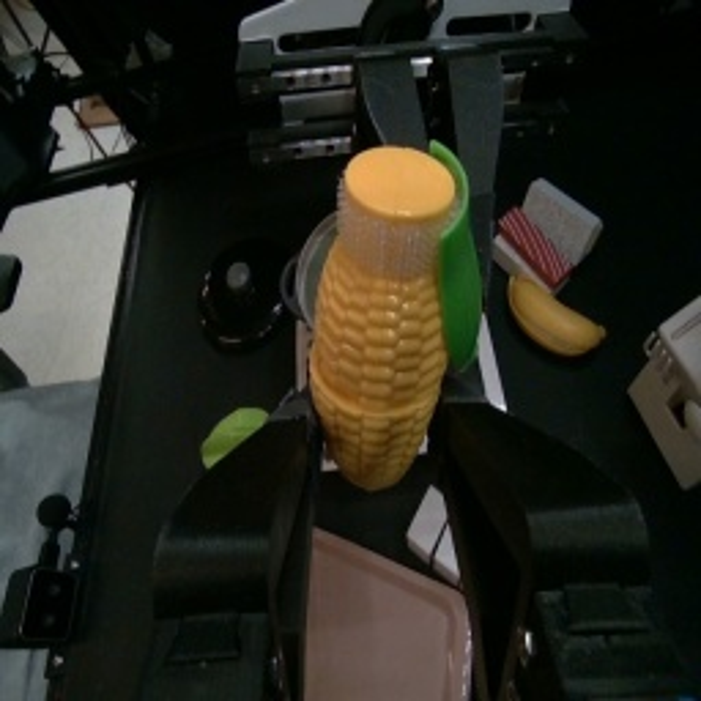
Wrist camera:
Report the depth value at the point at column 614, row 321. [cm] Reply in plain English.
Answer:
The z-distance from the camera to the point at column 614, row 321 is 42.7 centimeters.
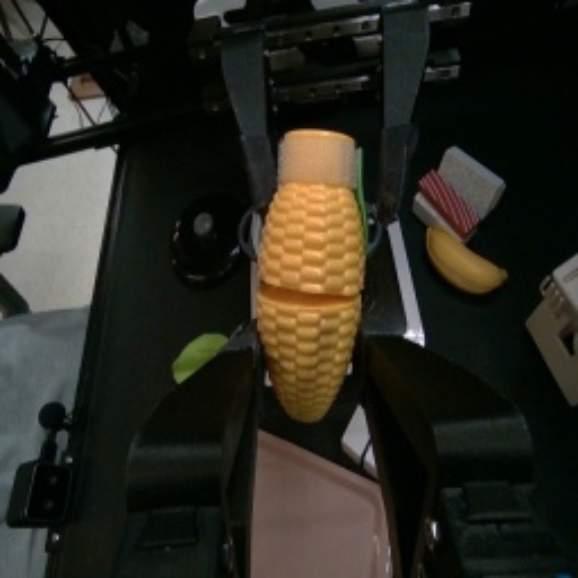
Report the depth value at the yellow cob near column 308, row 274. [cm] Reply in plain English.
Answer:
The z-distance from the camera to the yellow cob near column 308, row 274 is 10.5 centimeters.
